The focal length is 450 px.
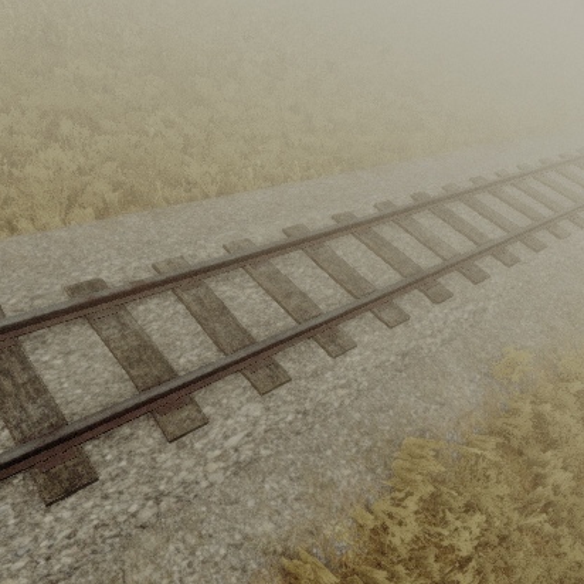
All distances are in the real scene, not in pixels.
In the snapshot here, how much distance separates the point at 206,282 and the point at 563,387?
5493 mm

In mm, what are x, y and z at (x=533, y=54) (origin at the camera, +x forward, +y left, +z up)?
(24740, -12987, 12451)

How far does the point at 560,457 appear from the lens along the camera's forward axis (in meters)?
5.45

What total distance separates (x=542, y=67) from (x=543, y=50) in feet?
13.5

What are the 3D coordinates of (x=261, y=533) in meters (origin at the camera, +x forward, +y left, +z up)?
(3.98, 0.27, -2.24)

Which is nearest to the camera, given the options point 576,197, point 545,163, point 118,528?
point 118,528

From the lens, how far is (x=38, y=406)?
4.45 m

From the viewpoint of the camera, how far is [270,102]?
12.3 meters

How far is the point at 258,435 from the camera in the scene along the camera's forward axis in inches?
183

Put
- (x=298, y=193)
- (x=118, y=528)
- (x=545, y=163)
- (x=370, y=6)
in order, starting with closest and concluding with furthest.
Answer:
(x=118, y=528), (x=298, y=193), (x=545, y=163), (x=370, y=6)

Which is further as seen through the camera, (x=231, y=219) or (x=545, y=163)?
(x=545, y=163)

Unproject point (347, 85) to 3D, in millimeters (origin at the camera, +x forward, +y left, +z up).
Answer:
(14717, -1817, 6187)

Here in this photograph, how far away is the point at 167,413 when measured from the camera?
457 cm

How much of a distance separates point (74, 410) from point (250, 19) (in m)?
15.7

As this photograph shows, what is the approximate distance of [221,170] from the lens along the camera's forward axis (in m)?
9.25

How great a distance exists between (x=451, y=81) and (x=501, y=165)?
6882 mm

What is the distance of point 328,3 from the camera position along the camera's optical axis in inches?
893

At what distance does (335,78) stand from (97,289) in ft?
38.8

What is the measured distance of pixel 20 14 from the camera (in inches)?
522

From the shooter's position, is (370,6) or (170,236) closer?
(170,236)

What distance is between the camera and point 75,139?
380 inches

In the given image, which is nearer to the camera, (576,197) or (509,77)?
(576,197)

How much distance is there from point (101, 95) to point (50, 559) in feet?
33.2
